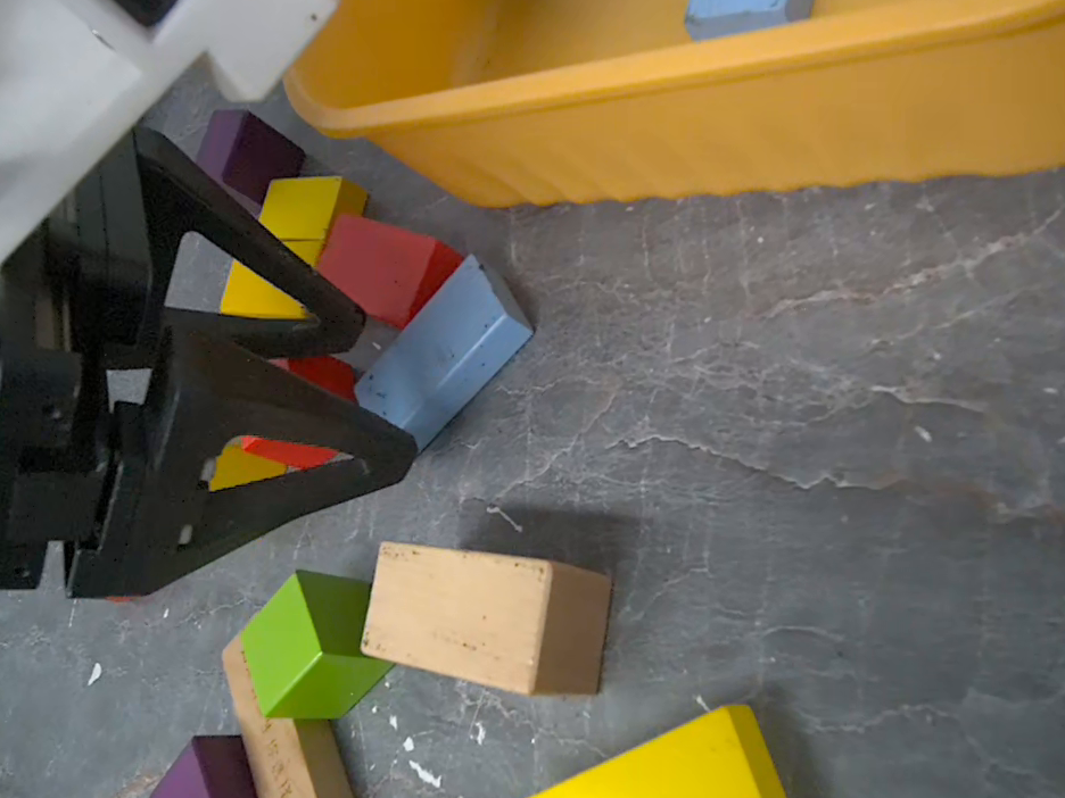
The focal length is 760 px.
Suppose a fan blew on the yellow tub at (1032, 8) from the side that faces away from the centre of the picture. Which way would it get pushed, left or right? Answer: left
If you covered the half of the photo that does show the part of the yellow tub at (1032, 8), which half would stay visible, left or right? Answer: left
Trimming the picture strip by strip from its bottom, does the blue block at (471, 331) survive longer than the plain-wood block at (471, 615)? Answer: yes
